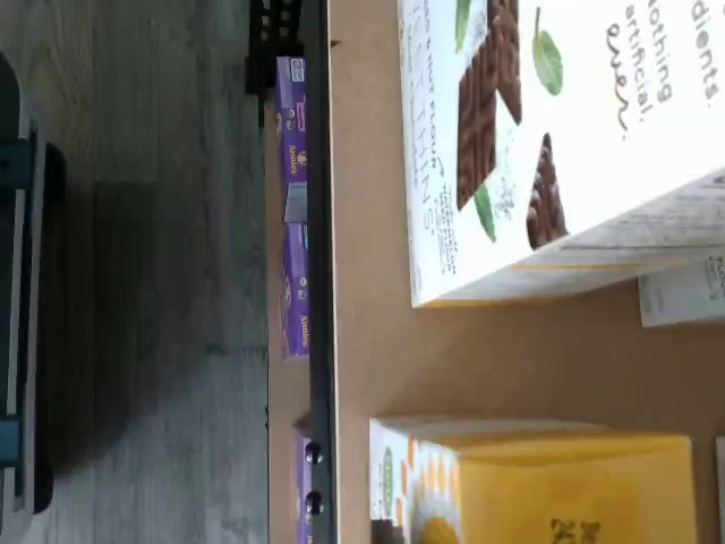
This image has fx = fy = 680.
### Find out if point (358, 175) is farther than 10cm from the camera
Options: No | Yes
Yes

### Does the camera see point (263, 136) at a greater distance than point (337, 142)?
Options: No | Yes
Yes

### Does point (65, 230) or point (341, 467) sit farther from the camera?
Options: point (341, 467) | point (65, 230)
point (65, 230)

### How far away does point (246, 95) sit from the point where this was shot?
Options: 103.2cm | 145.4cm
103.2cm

### Give me the range from the camera to point (248, 173).
Options: 21.7cm | 46.9cm | 219.2cm | 101.4cm
101.4cm

### Straight-line distance, point (246, 95) to point (358, 175)?
Options: 82.5cm | 39.1cm
82.5cm

